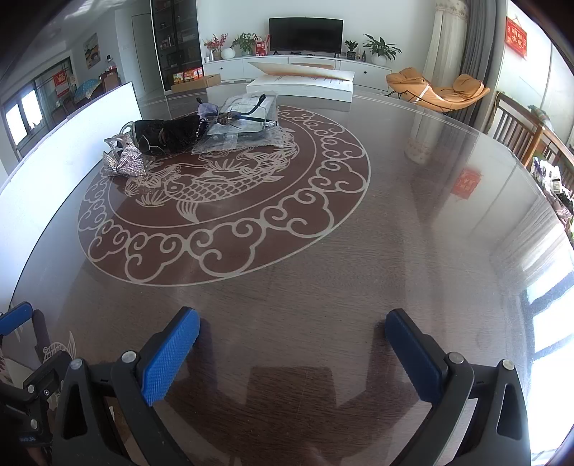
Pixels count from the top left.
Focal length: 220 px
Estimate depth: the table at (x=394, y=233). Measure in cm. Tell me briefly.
Looks like 14.9 cm.
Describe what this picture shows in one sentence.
A two-fingered gripper is open over a glossy brown table with a pale circular scroll pattern, where a few small items lie near the far end in a room with a TV, plants and an orange-brown chair.
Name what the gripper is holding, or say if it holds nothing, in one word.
Nothing
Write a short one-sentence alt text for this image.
An open gripper faces a shiny, decorated brown table in a bright living room.
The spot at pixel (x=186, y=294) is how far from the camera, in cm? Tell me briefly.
12.2 cm.
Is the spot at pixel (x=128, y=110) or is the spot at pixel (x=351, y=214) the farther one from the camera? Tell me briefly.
Farther: the spot at pixel (x=128, y=110)
